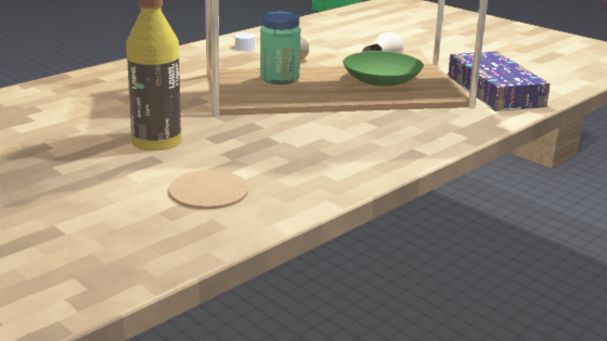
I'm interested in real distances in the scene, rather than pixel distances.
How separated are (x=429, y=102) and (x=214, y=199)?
438 millimetres

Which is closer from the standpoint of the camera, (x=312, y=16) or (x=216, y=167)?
(x=216, y=167)

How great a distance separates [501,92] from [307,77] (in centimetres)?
30.7

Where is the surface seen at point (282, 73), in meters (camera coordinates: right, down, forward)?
(-0.033, -0.154, 1.280)

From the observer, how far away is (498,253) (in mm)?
2089

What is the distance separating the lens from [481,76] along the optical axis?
1.27 m

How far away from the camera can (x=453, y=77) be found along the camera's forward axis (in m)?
1.36

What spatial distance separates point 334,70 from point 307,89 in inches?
4.11

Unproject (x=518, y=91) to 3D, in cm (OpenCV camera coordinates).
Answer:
(32.2, -11.9, 123.8)

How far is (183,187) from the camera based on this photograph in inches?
38.31

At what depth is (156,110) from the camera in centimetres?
105.2

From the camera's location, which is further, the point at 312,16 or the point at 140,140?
the point at 312,16

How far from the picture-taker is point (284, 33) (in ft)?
4.11

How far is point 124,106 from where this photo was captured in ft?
4.00

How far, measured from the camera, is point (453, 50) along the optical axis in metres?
1.52

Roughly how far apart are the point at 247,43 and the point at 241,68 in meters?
0.10
